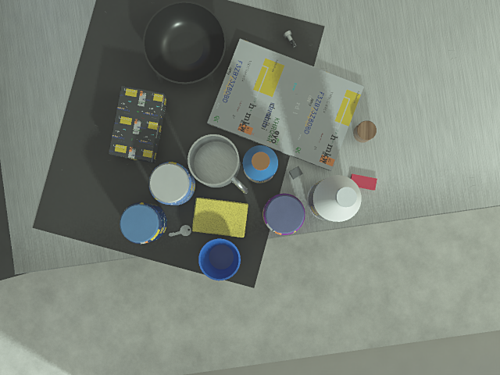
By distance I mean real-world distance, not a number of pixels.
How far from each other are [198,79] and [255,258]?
348 millimetres

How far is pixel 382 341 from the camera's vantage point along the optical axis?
2075mm

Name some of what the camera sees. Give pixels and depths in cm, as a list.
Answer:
- mug [215,162]: 144.0 cm
- jar [143,223]: 132.5 cm

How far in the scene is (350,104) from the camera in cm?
143.0

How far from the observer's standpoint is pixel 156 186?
1.326 metres

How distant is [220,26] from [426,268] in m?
1.002

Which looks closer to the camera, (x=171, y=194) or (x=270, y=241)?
(x=171, y=194)

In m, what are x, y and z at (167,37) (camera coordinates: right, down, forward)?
(-0.154, -0.281, 1.445)

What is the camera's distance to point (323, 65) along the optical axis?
145.1 cm

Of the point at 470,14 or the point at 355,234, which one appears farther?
the point at 355,234

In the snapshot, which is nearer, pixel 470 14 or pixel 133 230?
pixel 133 230

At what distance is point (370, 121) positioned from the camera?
54.88 inches

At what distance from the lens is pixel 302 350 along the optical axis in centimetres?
207.5

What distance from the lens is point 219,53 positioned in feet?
4.646

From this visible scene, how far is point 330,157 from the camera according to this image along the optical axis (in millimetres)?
1427

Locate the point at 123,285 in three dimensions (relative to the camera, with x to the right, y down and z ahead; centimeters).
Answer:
(-34.0, 26.4, 208.2)

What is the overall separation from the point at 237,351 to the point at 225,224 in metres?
0.768

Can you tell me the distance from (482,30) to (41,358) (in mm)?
1397
